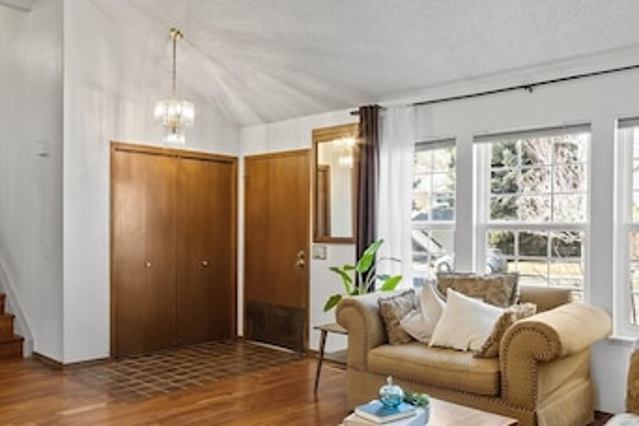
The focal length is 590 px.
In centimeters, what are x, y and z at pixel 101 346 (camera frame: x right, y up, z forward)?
(-194, -119, 510)

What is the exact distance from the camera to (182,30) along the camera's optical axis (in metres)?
5.12

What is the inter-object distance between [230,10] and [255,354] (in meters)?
3.00

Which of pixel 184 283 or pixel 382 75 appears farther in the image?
pixel 184 283

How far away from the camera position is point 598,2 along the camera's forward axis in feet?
11.2

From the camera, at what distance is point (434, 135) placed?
4.76 metres

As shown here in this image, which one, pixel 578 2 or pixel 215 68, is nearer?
pixel 578 2

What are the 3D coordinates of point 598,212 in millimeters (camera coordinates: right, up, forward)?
(1813, -8, 3942)

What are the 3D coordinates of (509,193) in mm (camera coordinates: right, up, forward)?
(1386, 129, 4433)

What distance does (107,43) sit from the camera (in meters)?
5.24

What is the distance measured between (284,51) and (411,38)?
1.11 metres

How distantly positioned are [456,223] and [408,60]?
4.17 ft

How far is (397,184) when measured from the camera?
16.0 feet

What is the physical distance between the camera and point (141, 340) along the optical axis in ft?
17.8

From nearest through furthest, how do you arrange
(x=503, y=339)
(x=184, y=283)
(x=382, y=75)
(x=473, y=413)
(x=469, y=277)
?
(x=473, y=413)
(x=503, y=339)
(x=469, y=277)
(x=382, y=75)
(x=184, y=283)

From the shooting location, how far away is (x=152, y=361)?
16.8 feet

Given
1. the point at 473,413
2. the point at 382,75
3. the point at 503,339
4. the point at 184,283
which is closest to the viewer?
the point at 473,413

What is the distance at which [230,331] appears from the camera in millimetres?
6272

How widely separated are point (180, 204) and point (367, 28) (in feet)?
8.66

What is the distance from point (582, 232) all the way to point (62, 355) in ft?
13.7

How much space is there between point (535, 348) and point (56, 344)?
390 cm

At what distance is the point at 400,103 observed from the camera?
16.3 ft
